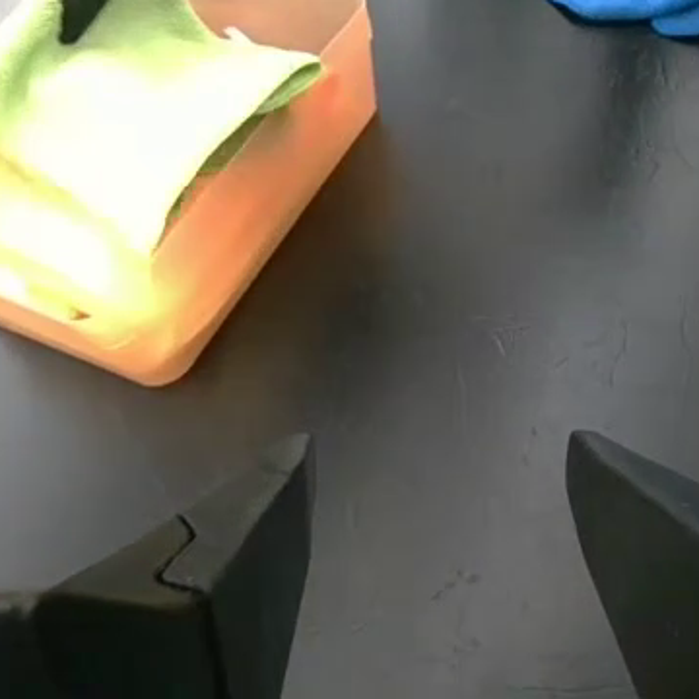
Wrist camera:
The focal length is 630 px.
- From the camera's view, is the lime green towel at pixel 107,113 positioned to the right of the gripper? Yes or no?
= No.
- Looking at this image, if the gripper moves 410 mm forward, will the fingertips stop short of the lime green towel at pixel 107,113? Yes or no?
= No.
